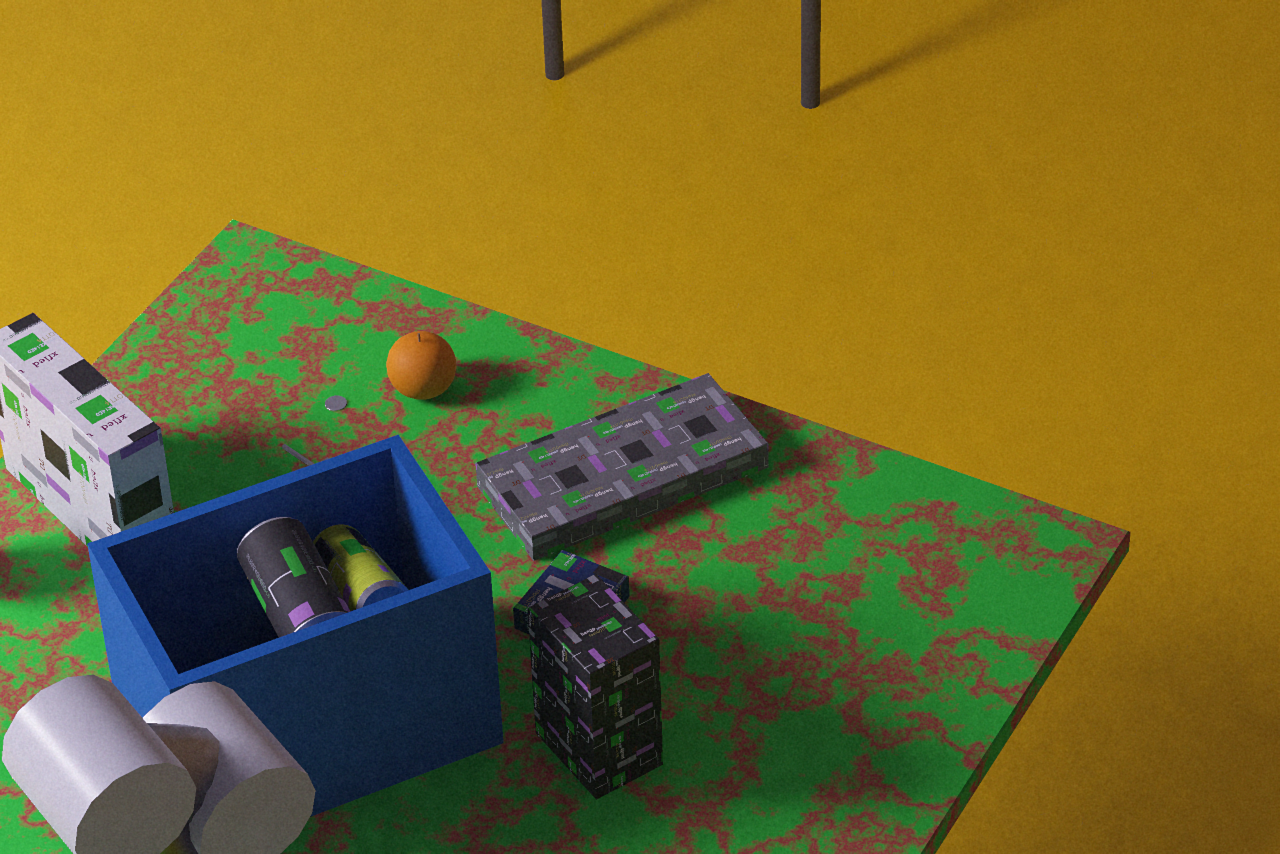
the coin @ [335, 403] range from camera ... 3.75 m
camera range to the box @ [596, 685] ... 3.25 m
distance from the can @ [356, 567] to the coin @ [335, 403] ... 0.46 m
estimated 3D distance, the box @ [596, 685] to the spot at [853, 332] ... 1.85 m
the spot at [555, 606] depth ... 3.30 m
camera range to the can @ [356, 567] ... 3.32 m
the spot at [853, 332] depth value ... 5.04 m
